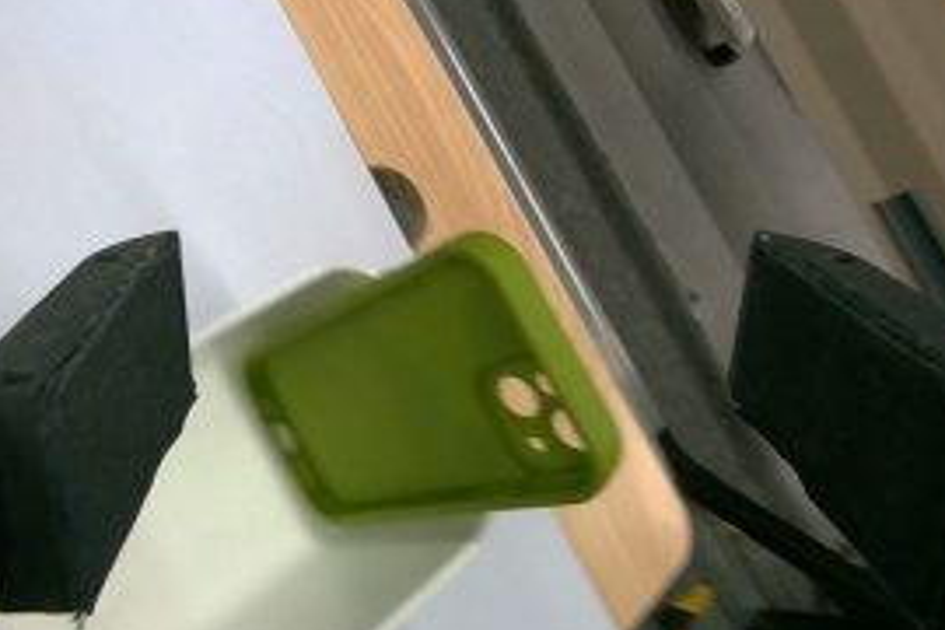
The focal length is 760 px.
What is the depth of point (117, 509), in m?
0.08
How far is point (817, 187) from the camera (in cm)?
182.9
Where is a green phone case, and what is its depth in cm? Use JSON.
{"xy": [435, 379], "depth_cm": 22.7}
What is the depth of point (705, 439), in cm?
136.1
